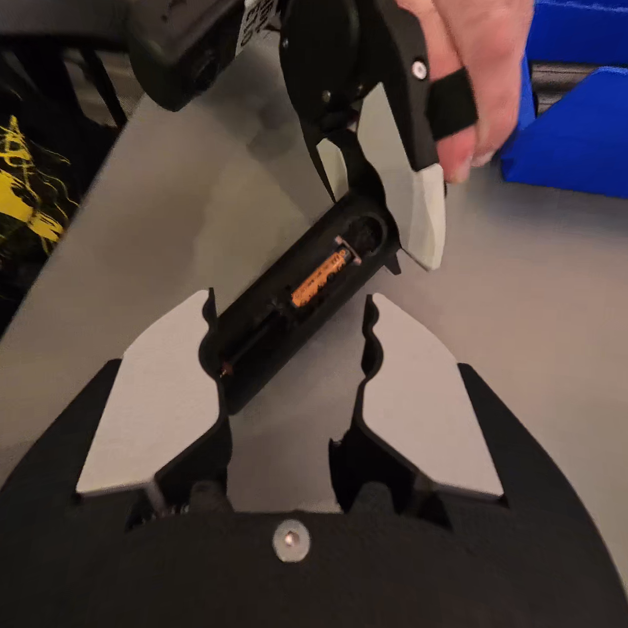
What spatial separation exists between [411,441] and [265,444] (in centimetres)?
15.5

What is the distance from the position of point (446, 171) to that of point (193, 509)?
0.577 feet

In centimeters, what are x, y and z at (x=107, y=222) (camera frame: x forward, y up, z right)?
(26.0, 7.7, -17.6)

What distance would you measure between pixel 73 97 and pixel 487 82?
1.864 feet

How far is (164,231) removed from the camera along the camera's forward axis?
0.26m

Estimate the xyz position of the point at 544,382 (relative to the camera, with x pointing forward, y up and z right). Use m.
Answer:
(0.238, -0.049, 0.160)

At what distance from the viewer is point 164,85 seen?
129mm

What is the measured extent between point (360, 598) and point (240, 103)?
39.1 centimetres

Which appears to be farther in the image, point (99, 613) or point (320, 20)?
point (320, 20)

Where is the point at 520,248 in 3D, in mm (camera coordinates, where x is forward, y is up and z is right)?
(283, 55, 170)

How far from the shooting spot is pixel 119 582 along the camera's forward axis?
0.139 ft

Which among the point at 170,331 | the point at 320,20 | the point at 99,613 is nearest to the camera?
the point at 99,613

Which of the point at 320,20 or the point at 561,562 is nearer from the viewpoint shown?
the point at 561,562

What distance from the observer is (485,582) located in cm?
4.7

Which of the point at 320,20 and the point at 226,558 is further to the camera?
the point at 320,20

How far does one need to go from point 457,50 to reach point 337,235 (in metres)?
0.09

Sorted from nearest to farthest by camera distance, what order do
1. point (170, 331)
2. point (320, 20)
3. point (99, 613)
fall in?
point (99, 613)
point (170, 331)
point (320, 20)

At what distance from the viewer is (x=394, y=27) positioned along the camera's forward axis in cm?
12.5

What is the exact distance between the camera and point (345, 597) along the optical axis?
4.4 cm

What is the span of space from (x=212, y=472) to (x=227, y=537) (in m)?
0.03

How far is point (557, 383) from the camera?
0.783 ft

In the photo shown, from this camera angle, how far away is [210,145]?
0.30 m

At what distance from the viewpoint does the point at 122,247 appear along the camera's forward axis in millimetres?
252
